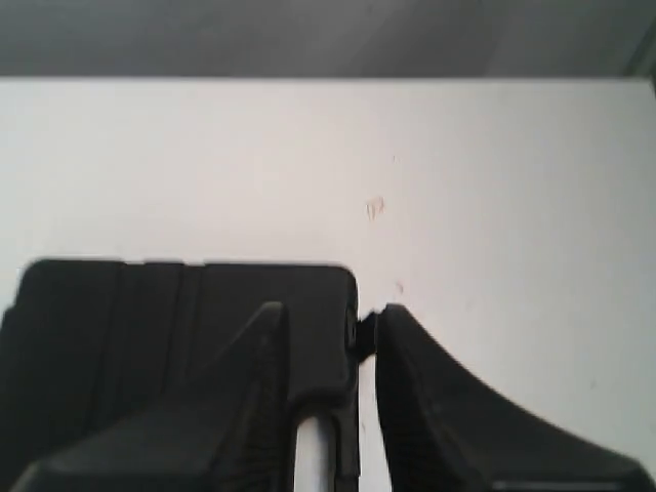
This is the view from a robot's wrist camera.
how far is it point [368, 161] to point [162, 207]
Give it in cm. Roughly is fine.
18 centimeters.

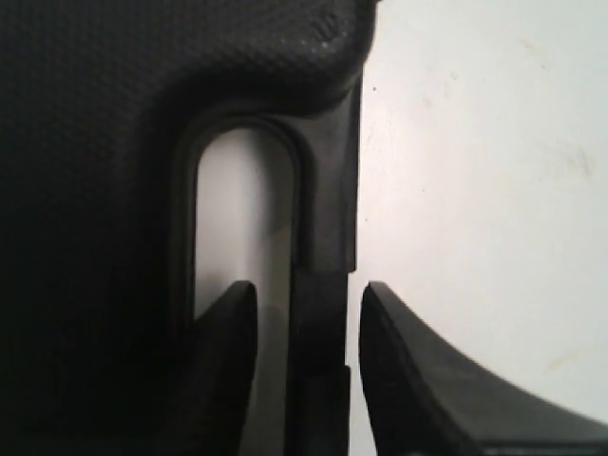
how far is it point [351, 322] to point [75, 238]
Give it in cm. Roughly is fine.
9 centimeters.

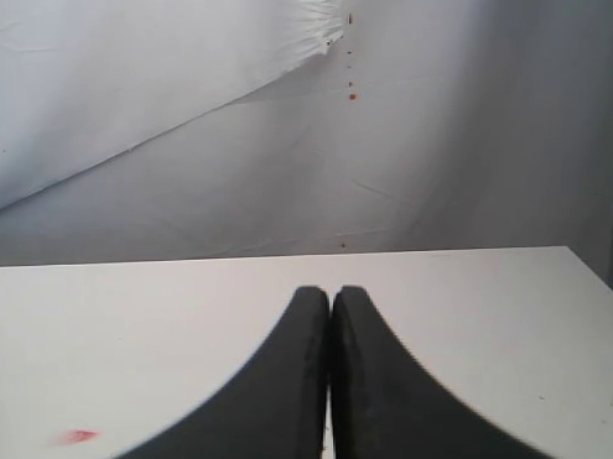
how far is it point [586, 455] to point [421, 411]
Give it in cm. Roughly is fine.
40 centimeters.

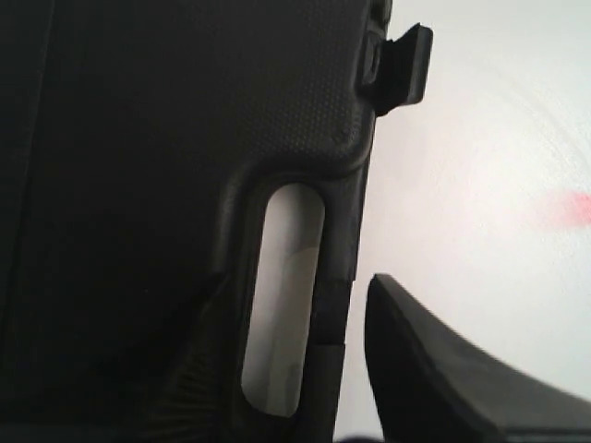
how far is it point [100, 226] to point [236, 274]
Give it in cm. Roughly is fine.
5 centimeters.

